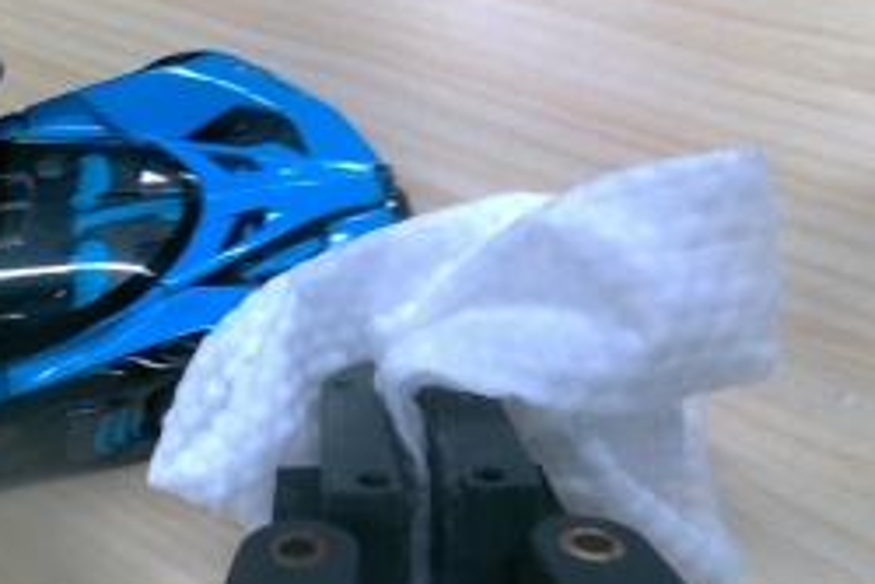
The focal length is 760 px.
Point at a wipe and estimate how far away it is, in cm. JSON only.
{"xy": [575, 302], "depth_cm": 7.2}
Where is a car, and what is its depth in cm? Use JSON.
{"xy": [134, 197], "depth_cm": 12.1}
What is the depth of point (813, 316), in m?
0.114
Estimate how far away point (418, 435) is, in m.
0.080
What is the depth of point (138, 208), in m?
0.120
